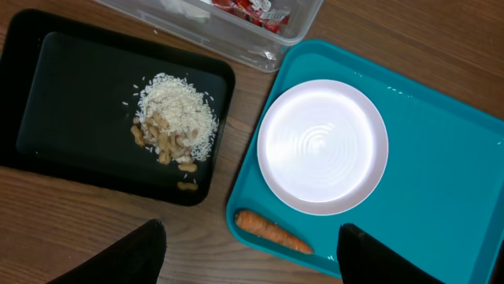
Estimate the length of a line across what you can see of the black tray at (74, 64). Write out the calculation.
Actual size ≈ 20.1 cm
Edge pixels: (90, 183), (126, 35)
Size in pixels = √((126 − 90)² + (183 − 35)²) = 152 px
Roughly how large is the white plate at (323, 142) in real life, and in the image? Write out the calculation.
Actual size ≈ 18.8 cm
Edge pixels: (322, 80), (322, 214)
Size in pixels = 214 − 80 = 134 px
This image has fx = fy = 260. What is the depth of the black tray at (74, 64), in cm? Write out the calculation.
Depth = focal length × actual size / size in pixels = 260 × 20.1 / 152 = 34.4 cm
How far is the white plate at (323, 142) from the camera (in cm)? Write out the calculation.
Depth = focal length × actual size / size in pixels = 260 × 18.8 / 134 = 36.5 cm
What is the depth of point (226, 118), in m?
0.360
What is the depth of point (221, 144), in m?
0.360
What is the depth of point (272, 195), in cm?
36.6
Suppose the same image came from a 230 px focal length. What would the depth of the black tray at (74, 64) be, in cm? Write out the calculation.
Depth = focal length × actual size / size in pixels = 230 × 20.1 / 152 = 30.4 cm
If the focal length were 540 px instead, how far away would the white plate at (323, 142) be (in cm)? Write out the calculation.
Depth = focal length × actual size / size in pixels = 540 × 18.8 / 134 = 75.8 cm
